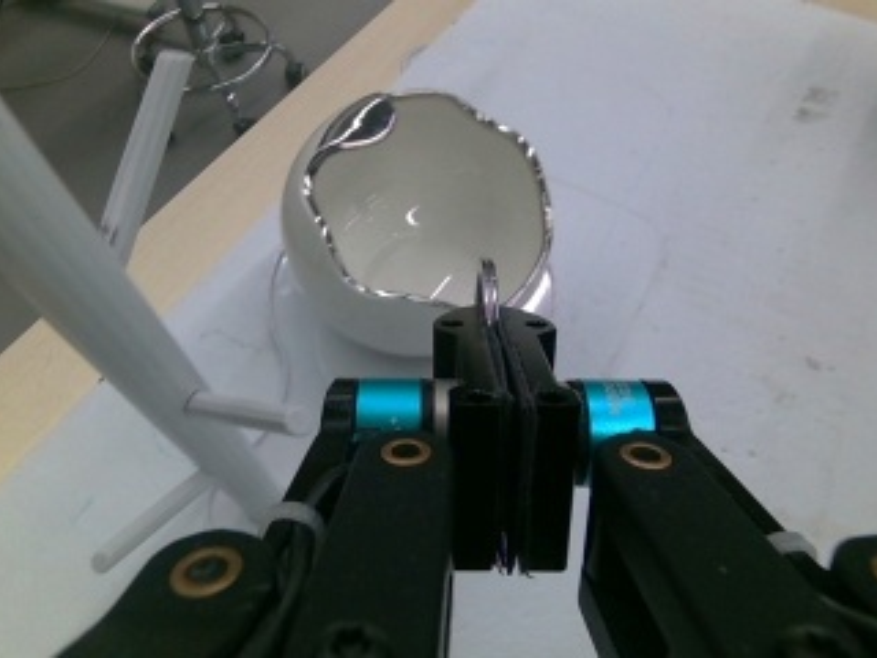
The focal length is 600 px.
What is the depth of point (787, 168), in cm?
42.0
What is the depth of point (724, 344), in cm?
34.0
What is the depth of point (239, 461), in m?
0.220
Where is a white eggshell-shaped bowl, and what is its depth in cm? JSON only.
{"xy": [426, 176], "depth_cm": 32.0}
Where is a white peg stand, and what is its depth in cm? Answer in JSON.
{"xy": [15, 234], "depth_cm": 10.6}
